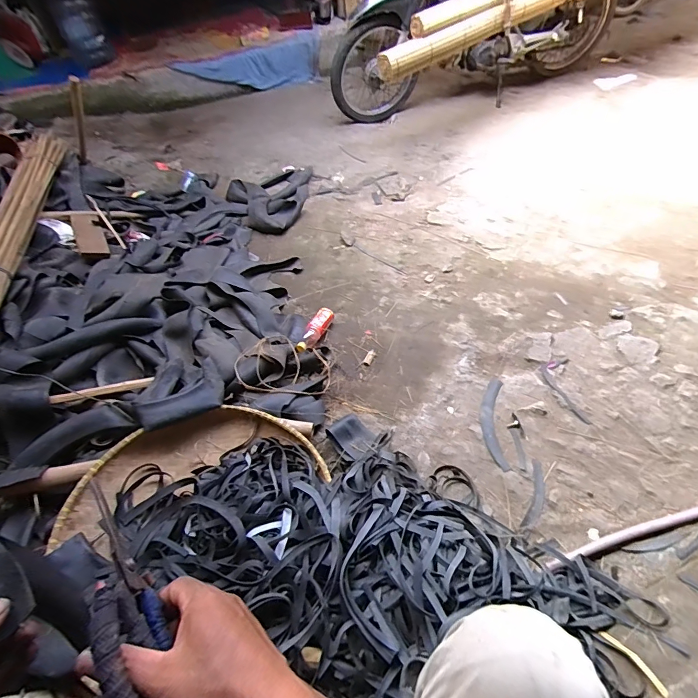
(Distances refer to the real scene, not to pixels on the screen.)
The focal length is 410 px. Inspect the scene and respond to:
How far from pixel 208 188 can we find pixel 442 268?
1.182 m

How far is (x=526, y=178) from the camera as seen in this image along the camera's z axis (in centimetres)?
179.2

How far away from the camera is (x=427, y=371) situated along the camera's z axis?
1.183 meters

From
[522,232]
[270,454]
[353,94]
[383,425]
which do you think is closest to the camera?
[270,454]

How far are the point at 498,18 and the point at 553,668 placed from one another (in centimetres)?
224.9

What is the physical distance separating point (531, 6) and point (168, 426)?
2237 mm

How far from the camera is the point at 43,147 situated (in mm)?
1549

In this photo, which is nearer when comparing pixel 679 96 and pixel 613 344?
pixel 613 344

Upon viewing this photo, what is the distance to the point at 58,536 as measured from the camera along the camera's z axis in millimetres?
768

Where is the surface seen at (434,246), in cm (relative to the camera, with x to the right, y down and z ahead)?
(32.9, -39.3, 157.5)

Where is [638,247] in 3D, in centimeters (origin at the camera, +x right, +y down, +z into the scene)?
(100.5, -35.1, 142.2)

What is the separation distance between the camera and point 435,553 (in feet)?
2.422

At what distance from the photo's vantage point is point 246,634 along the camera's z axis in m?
0.301

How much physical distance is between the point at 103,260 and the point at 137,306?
322 millimetres

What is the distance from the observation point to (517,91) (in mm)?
2329

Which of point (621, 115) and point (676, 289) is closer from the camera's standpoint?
point (676, 289)

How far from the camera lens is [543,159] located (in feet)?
6.108

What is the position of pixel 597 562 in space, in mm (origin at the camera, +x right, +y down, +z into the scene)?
(477, 411, 787)

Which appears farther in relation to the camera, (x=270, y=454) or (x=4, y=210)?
(x=4, y=210)

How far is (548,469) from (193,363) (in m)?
0.926

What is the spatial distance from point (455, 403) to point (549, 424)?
0.228m

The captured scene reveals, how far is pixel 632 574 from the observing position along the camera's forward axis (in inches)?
30.13

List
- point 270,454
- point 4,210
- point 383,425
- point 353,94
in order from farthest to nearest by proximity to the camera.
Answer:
point 353,94
point 4,210
point 383,425
point 270,454
